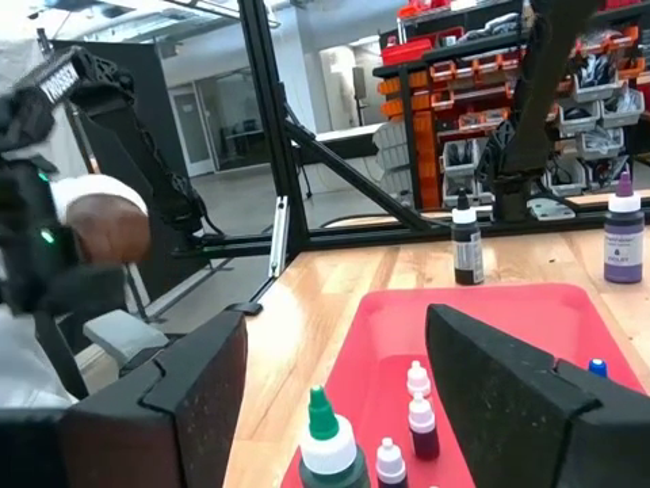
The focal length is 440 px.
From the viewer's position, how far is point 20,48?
145.4 centimetres

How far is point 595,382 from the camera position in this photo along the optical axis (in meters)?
0.069

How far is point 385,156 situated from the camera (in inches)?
86.17

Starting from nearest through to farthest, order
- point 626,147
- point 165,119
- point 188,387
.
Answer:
point 188,387
point 626,147
point 165,119

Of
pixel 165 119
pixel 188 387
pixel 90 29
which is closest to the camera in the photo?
pixel 188 387

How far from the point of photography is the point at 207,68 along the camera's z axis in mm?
3683

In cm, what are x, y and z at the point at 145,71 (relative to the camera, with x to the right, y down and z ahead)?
(-80.8, -77.6, 191.2)

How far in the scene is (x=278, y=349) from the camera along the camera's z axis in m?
0.488

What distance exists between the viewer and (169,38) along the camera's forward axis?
360.6 cm

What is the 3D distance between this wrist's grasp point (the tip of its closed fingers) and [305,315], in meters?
0.452

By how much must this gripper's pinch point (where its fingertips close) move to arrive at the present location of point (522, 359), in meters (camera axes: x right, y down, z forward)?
(0.030, 0.001, -0.033)

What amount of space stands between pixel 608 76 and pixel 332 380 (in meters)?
1.625

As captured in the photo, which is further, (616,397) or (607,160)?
(607,160)

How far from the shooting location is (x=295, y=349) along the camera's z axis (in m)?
0.483

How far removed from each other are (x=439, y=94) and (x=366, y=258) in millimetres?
1529

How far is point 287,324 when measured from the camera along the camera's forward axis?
54.0cm

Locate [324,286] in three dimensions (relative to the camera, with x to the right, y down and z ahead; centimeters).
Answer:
(-0.2, 6.1, 62.5)

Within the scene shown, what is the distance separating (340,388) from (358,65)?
3.570m

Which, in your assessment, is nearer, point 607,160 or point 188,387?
point 188,387

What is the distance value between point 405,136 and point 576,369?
214.3 cm

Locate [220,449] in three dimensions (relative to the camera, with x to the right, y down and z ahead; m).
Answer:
(-0.019, 0.037, 0.078)

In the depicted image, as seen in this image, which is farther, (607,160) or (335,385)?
(607,160)

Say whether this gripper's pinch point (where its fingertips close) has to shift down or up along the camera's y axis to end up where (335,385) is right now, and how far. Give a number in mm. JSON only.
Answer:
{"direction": "down", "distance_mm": 92}

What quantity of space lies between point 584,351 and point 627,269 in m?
0.185

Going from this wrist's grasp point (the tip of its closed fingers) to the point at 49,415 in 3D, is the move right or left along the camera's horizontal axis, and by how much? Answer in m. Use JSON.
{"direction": "left", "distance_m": 0.025}

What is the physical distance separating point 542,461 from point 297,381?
0.379m

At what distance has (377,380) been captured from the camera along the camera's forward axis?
41.2 centimetres
